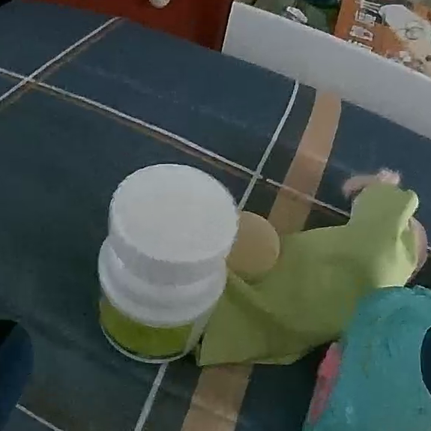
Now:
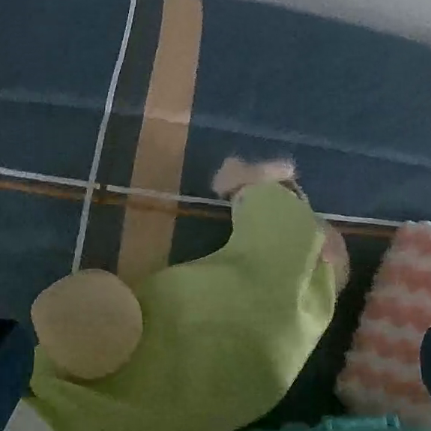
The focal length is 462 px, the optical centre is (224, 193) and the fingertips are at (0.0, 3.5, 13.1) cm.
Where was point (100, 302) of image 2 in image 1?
[255, 230]
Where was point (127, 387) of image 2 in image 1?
[258, 292]
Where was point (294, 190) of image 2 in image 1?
[399, 189]
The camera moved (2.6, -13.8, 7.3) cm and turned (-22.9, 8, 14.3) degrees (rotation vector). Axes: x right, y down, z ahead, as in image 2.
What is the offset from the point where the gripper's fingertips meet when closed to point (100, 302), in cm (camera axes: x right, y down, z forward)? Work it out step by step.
Match in image 1: (255, 230)
Lens distortion: small
Without the rotation = (255, 230) rotated by (22.9, -8, -14.3) degrees = (175, 41)
Parallax in y = 41 − 302 = -261 px
Pixels from centre = 41 − 193 = -152 px
Depth = (focal length × move down − pixels from centre × move ahead) / parallax = (462 × (-13.8) − (-152) × 7.3) / (-261) = (-6375.6 − (-1109.6)) / (-261) = -5266 / (-261) = 20.2 cm
Right of the camera ≈ -5.6 cm
Down from the camera ≈ 5.0 cm
Offset = (right, down, depth) − fingertips = (-5.6, 5.0, 20.2) − (0.0, 3.5, 13.1) = (-5.6, 1.5, 7.1) cm
Would closing now pinch that exact spot? no
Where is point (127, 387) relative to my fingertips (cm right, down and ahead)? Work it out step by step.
Match in image 1: (258, 292)
Lens distortion: large, but it mostly cancels out here
Without the rotation = (258, 292) rotated by (22.9, -8, -14.3) degrees = (193, 103)
Parallax in y = 103 − 387 = -284 px
Pixels from centre = 103 − 193 = -90 px
Depth = (focal length × move down − pixels from centre × move ahead) / parallax = (462 × (-13.8) − (-90) × 7.3) / (-284) = (-6375.6 − (-657)) / (-284) = -5718.6 / (-284) = 20.1 cm
Right of the camera ≈ -4.5 cm
Down from the camera ≈ 9.1 cm
Offset = (right, down, depth) − fingertips = (-4.5, 9.1, 20.1) − (0.0, 3.5, 13.1) = (-4.5, 5.6, 7.0) cm
Would closing now pinch that exact spot? no
